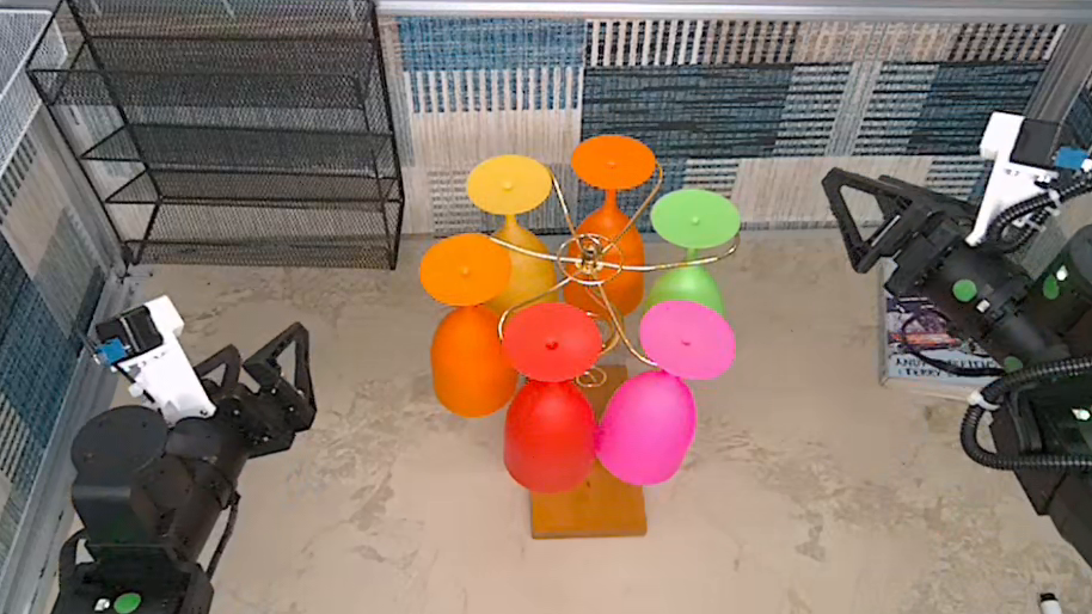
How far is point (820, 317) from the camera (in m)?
0.732
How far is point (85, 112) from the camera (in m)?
1.098
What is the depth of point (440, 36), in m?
1.038
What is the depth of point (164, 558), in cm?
56.6
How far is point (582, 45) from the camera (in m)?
1.056
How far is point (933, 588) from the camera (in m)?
0.925
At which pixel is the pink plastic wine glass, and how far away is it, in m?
(645, 440), 0.784 m
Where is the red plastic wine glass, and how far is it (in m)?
(550, 434), 0.758 m
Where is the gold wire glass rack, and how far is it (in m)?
(591, 509), 0.961 m
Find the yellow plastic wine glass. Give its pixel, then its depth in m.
(510, 185), 0.806 m
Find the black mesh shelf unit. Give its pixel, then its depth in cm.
(208, 130), 112.6 cm
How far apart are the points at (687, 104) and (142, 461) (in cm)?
80.8
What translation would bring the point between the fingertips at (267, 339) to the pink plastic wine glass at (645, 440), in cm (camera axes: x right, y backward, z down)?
31.6, -4.1, 8.7
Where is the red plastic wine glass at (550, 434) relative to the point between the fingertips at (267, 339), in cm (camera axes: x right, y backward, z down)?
23.3, -1.5, 7.9
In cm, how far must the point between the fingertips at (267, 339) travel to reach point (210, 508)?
16.3
